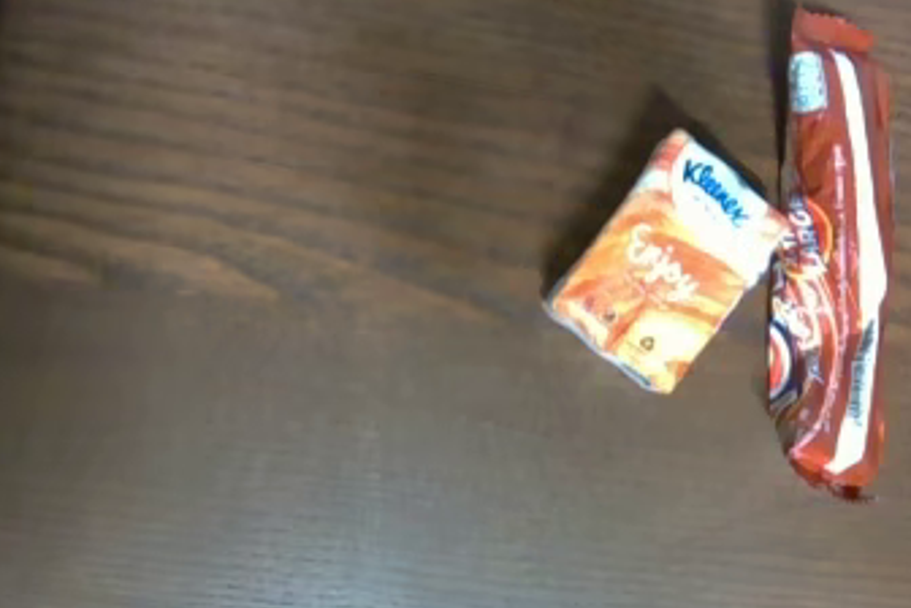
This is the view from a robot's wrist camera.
Grasp planning: width of the brown snack bar at [833, 256]? Measure in centimeters.
3.8

The brown snack bar at [833, 256], length end to end? Measure in centimeters.
16.6

Camera-to-brown snack bar at [833, 256] range? Measure in centimeters.
30.4

